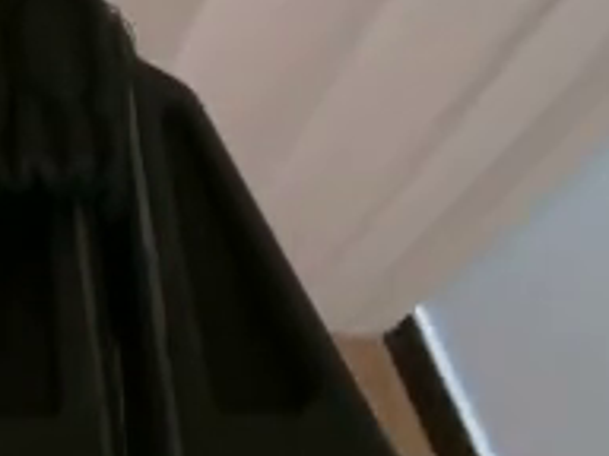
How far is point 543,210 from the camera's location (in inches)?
56.87

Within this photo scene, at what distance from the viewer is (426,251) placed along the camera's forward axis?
57.98 inches

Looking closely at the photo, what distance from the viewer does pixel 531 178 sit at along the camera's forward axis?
4.509ft

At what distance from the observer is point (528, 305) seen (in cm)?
148.7

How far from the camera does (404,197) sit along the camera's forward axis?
130.3 cm

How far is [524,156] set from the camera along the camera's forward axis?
1316mm

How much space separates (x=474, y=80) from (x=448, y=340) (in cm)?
60.8

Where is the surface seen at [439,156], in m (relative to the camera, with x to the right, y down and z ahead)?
(0.143, -0.082, 1.238)

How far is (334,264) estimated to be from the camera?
1.411m

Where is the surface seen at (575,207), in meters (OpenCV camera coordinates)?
(0.318, -0.029, 1.400)

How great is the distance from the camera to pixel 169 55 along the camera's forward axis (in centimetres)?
85.7

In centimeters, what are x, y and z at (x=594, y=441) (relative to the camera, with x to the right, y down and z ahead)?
(33.6, 25.6, 141.9)

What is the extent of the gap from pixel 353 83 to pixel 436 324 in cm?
69.4

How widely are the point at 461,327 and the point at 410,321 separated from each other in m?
0.101

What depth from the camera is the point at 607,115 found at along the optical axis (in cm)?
128.5
